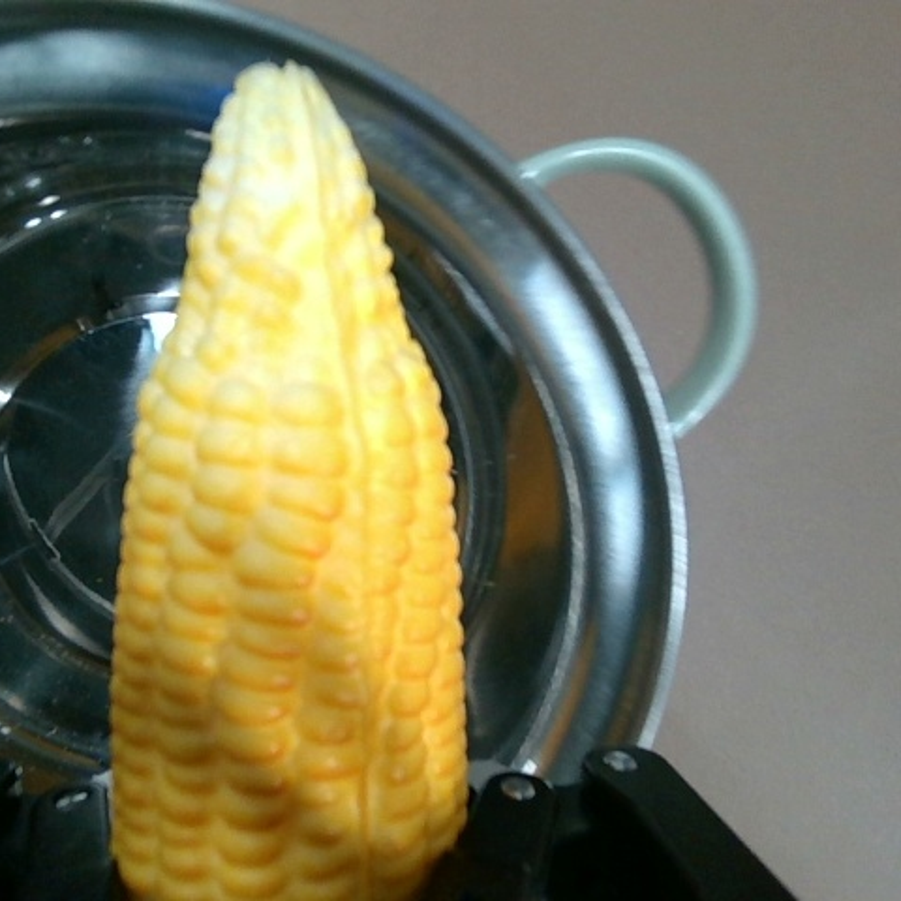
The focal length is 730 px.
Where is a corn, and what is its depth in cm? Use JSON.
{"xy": [288, 686], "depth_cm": 8.8}
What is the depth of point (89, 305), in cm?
21.5
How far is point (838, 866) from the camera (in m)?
0.356
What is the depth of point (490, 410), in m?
0.180
